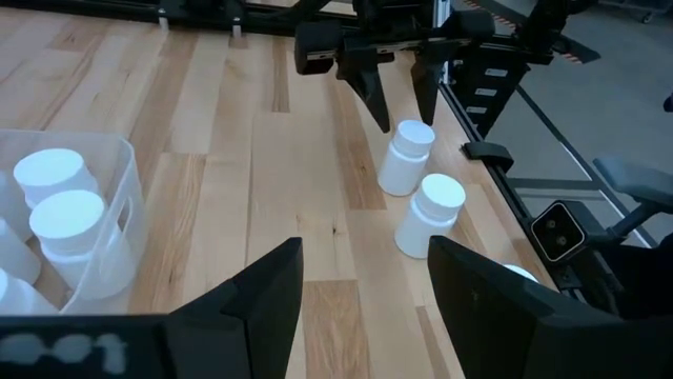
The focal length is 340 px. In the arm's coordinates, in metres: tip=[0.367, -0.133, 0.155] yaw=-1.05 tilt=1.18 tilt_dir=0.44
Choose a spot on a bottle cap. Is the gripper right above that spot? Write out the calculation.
Bottle cap: pixel (414, 135)
Spot straight below the gripper: below the picture
Error right in the picture ≈ 0.073 m
Error up in the picture ≈ 0.198 m
Picture right, in the arm's axes = (cos(yaw), sin(yaw)) = (cos(-1.05), sin(-1.05)) = (0.498, -0.867)
Picture up, in the arm's axes = (-sin(yaw), cos(yaw)) = (0.867, 0.498)
Move = error right × picture right + error up × picture up = 0.073 × (0.498, -0.867) + 0.198 × (0.867, 0.498) = (0.208, 0.035) m
New position = tip + move = (0.367, -0.133) + (0.208, 0.035) = (0.575, -0.098) m
Distance to move = √(0.208² + 0.035²) = 0.211 m
Lined up (within 0.02 m)? 0.211 ≥ 0.02, so no
